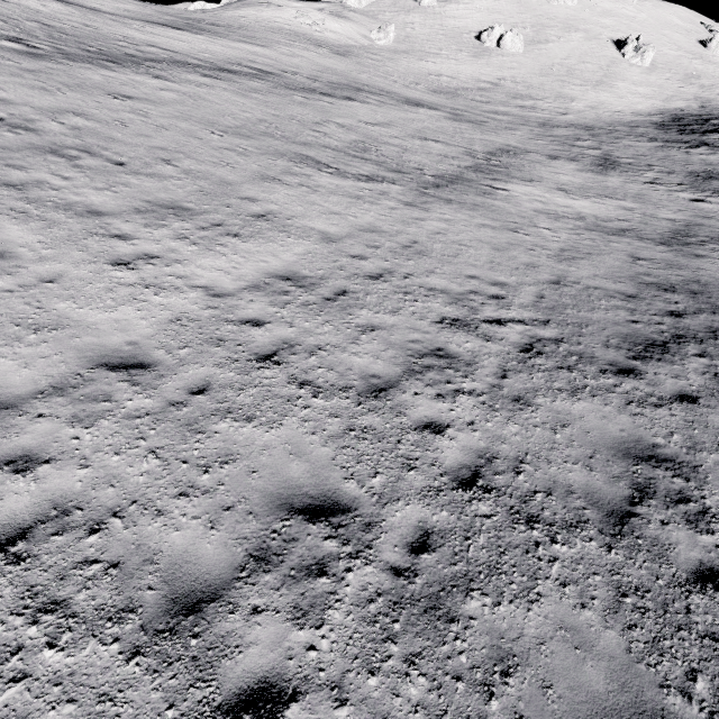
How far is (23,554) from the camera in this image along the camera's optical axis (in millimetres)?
3936

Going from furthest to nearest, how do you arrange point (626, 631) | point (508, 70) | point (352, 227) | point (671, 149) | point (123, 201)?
point (508, 70) > point (671, 149) > point (352, 227) > point (123, 201) > point (626, 631)

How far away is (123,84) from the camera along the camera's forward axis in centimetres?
1611

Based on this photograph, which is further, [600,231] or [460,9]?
[460,9]

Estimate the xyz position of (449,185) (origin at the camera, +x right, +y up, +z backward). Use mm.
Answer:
(4127, 7921, -16406)

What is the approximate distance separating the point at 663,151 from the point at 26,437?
45.7 m

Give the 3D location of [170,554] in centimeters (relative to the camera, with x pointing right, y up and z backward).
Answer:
(-219, -226, -416)

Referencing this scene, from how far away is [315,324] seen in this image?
7.71 m

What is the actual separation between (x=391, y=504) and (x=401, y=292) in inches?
222

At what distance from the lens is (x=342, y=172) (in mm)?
14688

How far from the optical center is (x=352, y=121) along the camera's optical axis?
2080cm

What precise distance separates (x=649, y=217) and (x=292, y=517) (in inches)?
845

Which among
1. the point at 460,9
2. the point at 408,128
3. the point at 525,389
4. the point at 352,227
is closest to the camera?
the point at 525,389

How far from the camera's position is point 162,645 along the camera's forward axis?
11.7ft

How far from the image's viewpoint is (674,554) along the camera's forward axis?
16.4 ft

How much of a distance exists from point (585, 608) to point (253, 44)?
159ft

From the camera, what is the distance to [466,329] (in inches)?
334

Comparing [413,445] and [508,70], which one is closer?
[413,445]

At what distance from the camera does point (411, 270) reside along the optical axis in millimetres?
10148

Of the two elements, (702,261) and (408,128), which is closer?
(702,261)

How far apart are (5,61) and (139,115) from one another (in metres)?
6.97

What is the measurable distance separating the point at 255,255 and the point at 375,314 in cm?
355

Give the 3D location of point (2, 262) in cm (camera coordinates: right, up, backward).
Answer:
(-703, 191, -708)
